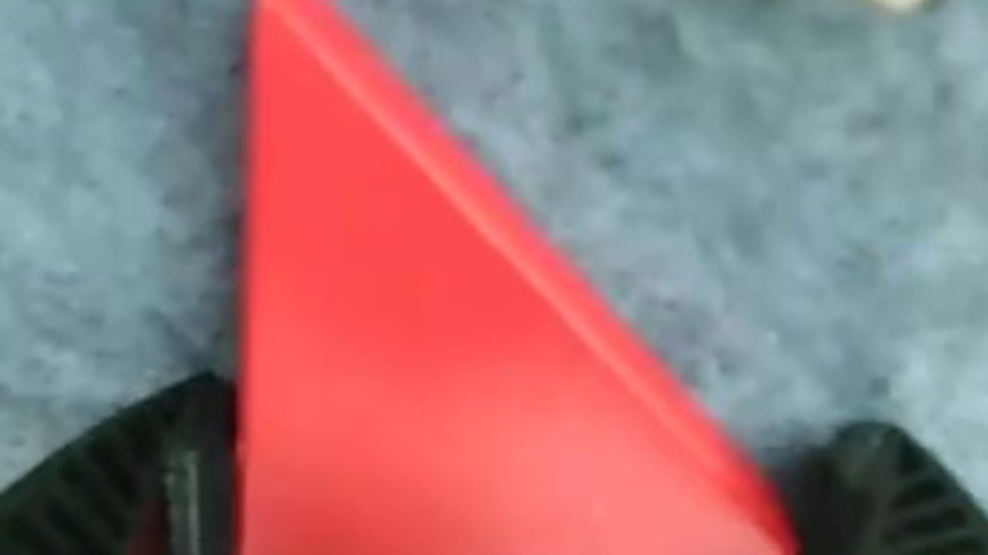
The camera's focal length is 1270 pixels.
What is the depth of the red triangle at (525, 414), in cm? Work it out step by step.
Physical span ≈ 3.7 cm
Endpoints: (242, 405), (709, 421)
Apparent span = √((709 - 242)² + (421 - 405)²) = 467 px
Distance from the camera = focal length × physical span / apparent span = 1270 × 3.7 / 467 = 10.1 cm
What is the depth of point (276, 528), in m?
0.104
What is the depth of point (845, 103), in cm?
8.7
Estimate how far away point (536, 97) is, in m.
0.087
